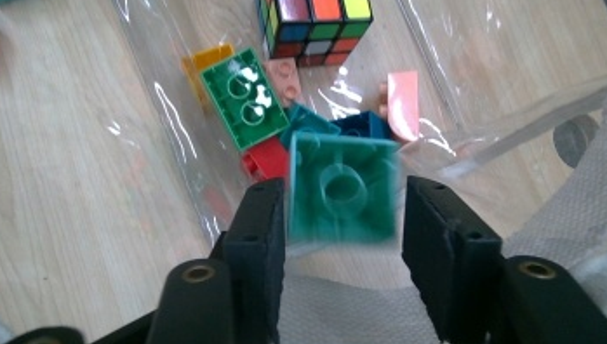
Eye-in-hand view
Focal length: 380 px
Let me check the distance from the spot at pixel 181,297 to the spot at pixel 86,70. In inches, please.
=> 8.9
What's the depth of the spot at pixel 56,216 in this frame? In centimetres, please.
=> 22.2
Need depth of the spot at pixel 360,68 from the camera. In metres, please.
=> 0.272
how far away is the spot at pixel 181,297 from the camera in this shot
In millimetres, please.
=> 60
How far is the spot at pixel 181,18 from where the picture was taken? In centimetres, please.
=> 25.3
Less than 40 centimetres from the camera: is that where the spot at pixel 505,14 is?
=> yes
